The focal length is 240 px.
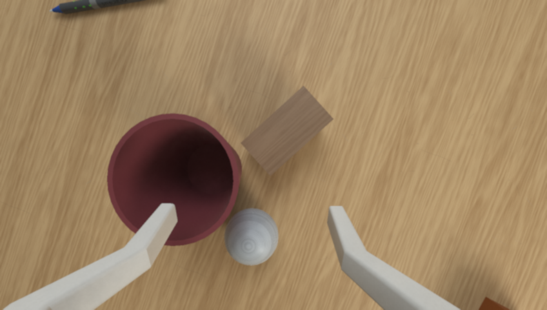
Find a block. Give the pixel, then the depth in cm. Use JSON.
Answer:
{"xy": [287, 130], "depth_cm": 17.2}

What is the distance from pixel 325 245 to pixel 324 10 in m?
0.210

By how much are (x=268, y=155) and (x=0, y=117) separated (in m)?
0.252

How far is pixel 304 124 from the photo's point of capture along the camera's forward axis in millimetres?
171

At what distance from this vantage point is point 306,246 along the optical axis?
0.215 metres

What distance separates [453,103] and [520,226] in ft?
0.409

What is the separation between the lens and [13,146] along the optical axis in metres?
0.218

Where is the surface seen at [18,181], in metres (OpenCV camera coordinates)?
(-0.234, 0.024, 0.219)

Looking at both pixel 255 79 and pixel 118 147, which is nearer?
pixel 118 147

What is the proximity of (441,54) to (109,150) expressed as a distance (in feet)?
1.016

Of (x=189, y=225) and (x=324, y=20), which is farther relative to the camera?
(x=324, y=20)

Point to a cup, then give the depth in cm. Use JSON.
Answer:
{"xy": [174, 175], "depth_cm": 19.1}

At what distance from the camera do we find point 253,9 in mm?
213

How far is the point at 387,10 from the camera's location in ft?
0.691

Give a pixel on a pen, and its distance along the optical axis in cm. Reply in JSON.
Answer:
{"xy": [88, 5], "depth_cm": 20.8}

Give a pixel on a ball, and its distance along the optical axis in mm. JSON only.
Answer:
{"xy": [251, 236], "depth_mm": 173}

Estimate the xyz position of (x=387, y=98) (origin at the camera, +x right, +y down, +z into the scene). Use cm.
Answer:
(10.2, -5.0, 21.2)

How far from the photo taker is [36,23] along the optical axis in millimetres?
216

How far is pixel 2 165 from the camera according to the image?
0.219m

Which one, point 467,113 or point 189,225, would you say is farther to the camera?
point 467,113

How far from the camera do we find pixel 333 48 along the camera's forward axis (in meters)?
0.212
